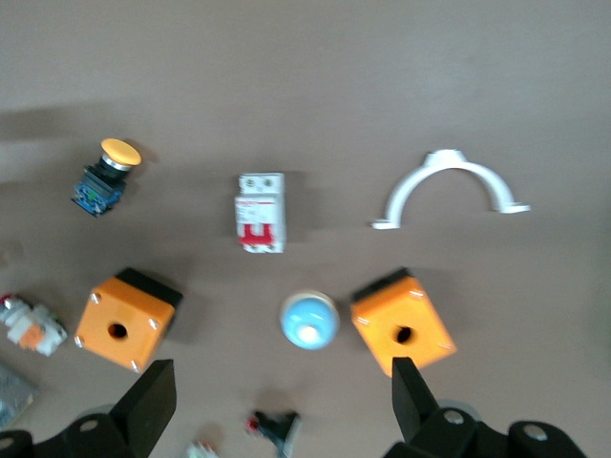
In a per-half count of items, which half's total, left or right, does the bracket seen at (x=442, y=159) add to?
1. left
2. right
2.
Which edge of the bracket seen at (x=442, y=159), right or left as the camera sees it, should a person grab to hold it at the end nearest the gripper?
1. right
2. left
2.
